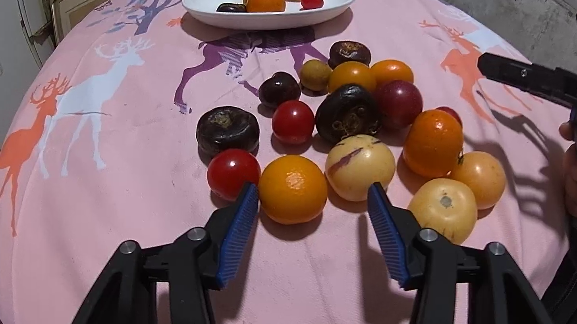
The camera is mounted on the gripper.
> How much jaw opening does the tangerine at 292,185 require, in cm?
3.4 centimeters
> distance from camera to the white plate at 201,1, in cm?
31.3 centimeters
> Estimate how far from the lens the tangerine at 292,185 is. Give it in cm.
11.3 centimeters
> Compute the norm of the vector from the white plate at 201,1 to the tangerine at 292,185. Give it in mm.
339 millimeters
